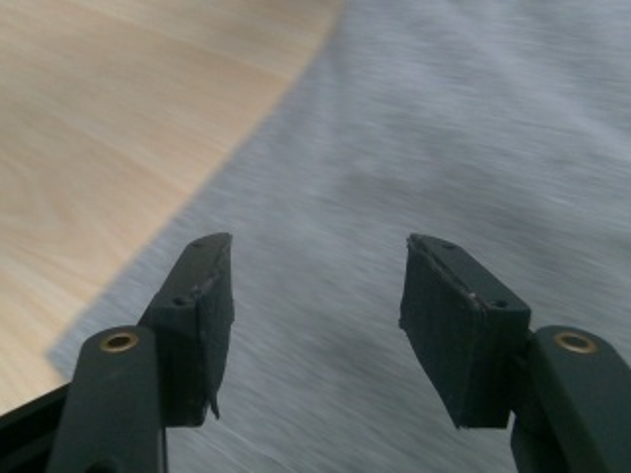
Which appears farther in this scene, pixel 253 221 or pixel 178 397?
pixel 253 221

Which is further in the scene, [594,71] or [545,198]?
[594,71]

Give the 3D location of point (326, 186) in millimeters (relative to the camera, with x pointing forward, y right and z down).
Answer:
(185, 4, -21)

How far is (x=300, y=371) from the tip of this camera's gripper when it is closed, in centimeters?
5.2

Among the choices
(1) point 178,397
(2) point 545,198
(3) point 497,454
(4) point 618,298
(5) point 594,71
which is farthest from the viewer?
(5) point 594,71

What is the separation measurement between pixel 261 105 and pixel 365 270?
0.104 metres

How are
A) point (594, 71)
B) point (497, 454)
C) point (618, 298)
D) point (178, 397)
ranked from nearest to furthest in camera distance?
point (178, 397) < point (497, 454) < point (618, 298) < point (594, 71)

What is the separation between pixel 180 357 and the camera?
72mm

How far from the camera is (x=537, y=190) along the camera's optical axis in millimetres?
175

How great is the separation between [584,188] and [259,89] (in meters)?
0.152

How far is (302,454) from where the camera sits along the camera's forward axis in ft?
0.437

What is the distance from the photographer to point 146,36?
0.834 feet

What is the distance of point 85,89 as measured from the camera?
0.234 meters

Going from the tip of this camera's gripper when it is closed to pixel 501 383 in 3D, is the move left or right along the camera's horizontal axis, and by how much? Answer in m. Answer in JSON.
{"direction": "right", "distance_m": 0.032}

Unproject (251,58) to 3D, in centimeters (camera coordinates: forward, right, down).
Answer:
(23.3, -3.6, -9.8)

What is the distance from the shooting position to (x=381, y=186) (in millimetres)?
182

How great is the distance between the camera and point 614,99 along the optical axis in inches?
7.71

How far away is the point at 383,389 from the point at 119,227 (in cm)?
12.7

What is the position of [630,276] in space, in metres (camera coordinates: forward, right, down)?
(0.155, 0.107, 0.014)

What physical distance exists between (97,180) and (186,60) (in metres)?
0.090

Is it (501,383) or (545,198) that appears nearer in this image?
(501,383)

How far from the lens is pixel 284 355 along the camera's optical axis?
0.149 metres

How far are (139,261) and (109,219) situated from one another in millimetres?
28

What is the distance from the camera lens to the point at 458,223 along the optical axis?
171 millimetres

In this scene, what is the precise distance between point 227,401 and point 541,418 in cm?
10.3

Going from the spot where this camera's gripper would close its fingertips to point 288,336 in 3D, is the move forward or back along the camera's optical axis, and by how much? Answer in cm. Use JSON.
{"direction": "forward", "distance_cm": 4.0}

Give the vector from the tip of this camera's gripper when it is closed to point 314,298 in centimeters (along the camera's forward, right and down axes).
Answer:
(4.7, 0.0, 1.7)
